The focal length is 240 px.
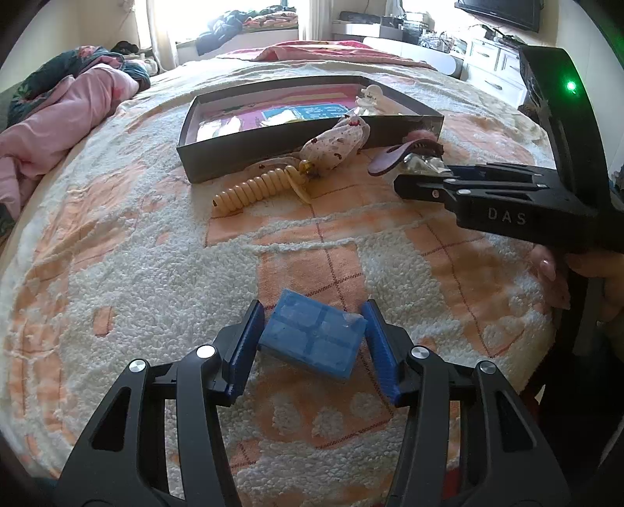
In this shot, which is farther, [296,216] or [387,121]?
[387,121]

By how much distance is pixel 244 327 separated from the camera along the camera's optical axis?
0.091 metres

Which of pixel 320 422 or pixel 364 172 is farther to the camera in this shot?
pixel 364 172

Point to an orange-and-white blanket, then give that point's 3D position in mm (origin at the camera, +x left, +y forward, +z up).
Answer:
(155, 296), at (95, 123, -29)

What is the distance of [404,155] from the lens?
153 millimetres

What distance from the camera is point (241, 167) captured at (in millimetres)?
208

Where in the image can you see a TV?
(503, 14)

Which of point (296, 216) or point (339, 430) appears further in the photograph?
point (296, 216)

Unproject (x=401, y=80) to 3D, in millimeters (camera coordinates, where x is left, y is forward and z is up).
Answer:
(-235, 478, 434)

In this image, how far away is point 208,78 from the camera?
557mm

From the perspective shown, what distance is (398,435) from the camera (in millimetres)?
82

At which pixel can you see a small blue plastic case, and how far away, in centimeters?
(312, 338), 9.4 centimeters

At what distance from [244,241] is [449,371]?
0.133m

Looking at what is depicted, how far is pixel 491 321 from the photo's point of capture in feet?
0.368

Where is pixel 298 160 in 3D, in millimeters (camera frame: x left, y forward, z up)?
(10, 186, 71)

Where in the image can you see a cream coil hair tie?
(254,189)

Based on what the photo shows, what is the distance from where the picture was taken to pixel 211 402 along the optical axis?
56mm

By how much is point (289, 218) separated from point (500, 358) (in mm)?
166

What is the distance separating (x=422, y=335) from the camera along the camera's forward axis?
111 mm

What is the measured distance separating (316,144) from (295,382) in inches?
5.96

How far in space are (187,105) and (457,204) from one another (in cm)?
52.9
